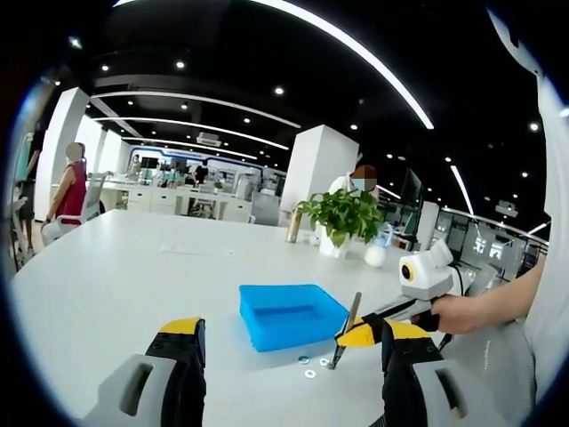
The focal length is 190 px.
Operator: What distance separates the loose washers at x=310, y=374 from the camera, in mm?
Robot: 204
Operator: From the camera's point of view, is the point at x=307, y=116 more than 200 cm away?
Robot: yes
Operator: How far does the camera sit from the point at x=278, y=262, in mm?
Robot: 632
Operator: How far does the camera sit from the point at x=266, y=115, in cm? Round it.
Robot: 316
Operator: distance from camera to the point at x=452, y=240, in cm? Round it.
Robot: 408
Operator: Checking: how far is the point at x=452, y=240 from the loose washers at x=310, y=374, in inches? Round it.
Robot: 234
